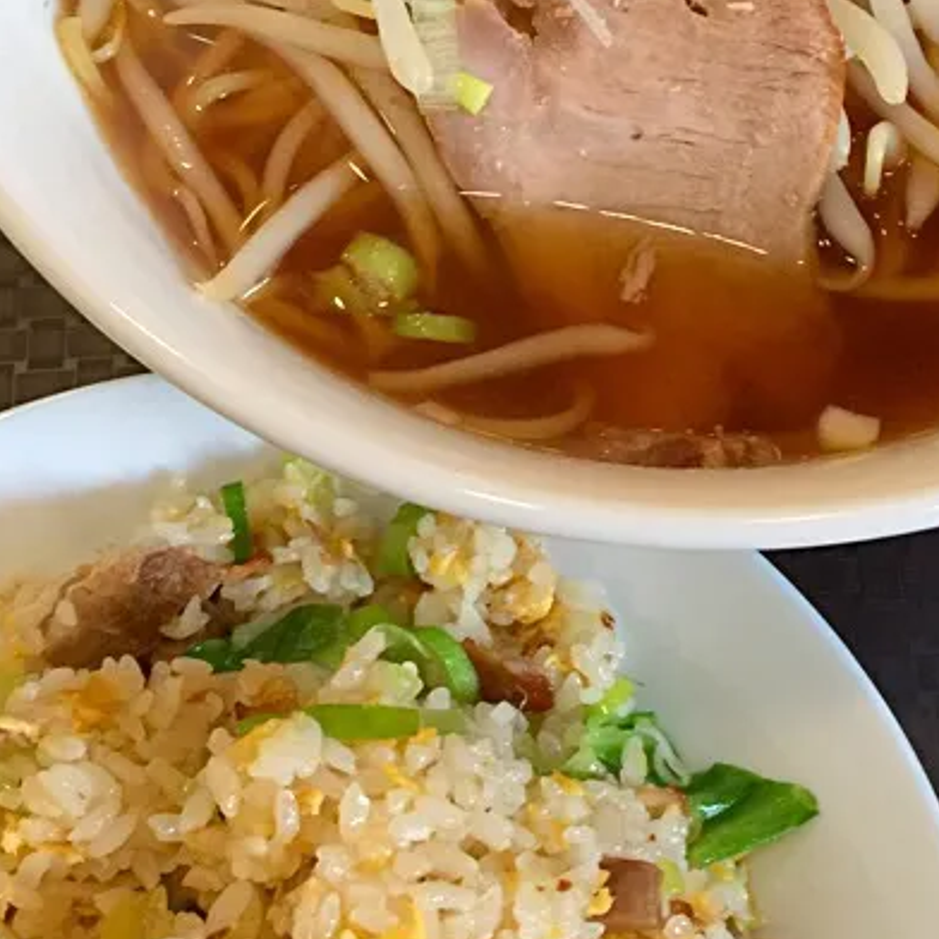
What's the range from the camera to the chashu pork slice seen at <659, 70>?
31.7 centimetres, roughly.
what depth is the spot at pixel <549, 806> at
It's 31.8 centimetres away.
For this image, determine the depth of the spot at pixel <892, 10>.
That's 32.7 centimetres.
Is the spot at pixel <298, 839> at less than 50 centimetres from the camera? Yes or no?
yes
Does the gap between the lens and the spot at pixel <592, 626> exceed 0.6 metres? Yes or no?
no
